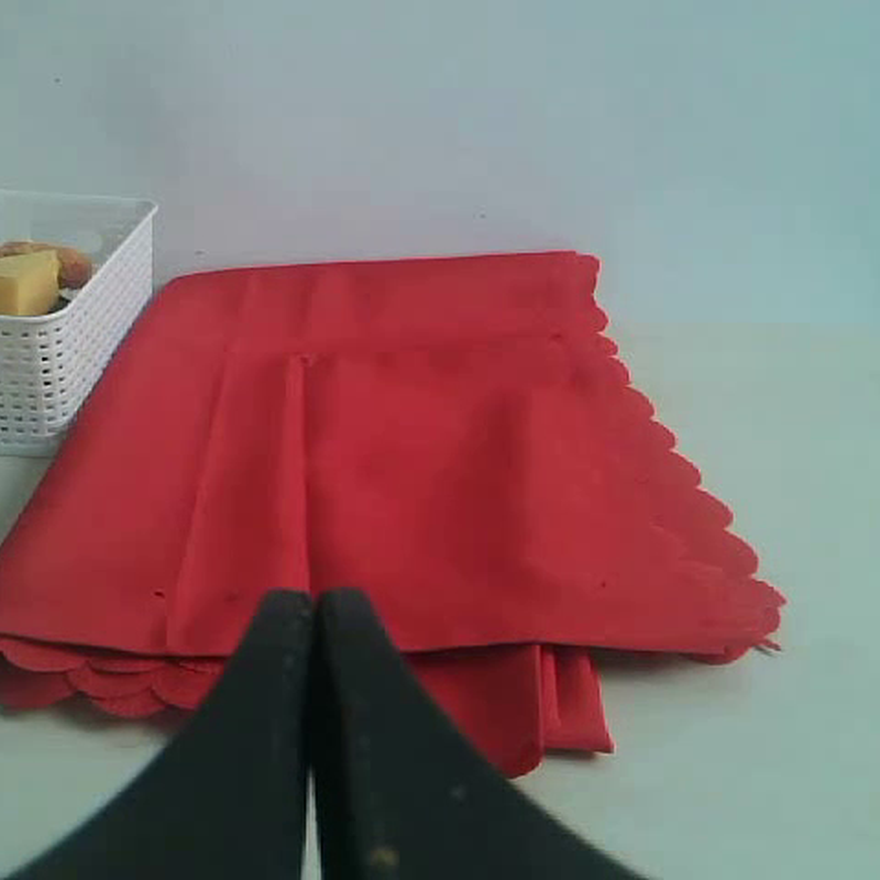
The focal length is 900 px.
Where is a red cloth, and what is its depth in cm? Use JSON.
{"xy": [422, 442], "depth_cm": 51.3}
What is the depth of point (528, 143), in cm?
62.1
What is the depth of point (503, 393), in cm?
55.7
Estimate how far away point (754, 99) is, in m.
0.595
